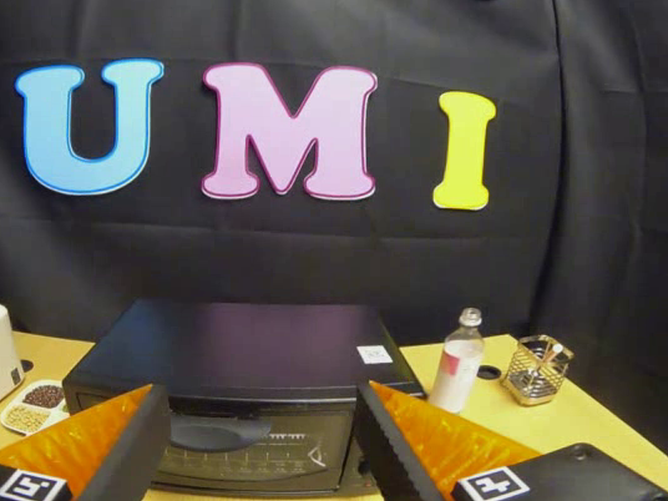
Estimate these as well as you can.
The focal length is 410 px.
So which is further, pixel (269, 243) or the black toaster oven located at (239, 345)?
Pixel (269, 243).
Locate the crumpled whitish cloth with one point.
Not in view.
